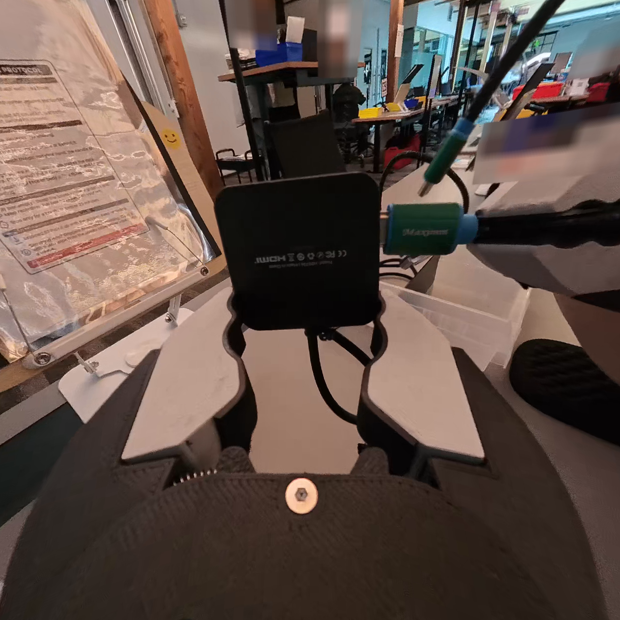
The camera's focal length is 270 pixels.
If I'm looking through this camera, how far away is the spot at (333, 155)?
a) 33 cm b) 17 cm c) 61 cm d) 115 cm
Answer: d) 115 cm
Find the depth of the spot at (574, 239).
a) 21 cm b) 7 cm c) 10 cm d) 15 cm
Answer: c) 10 cm
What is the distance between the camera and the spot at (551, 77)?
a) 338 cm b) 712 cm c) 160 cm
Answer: a) 338 cm
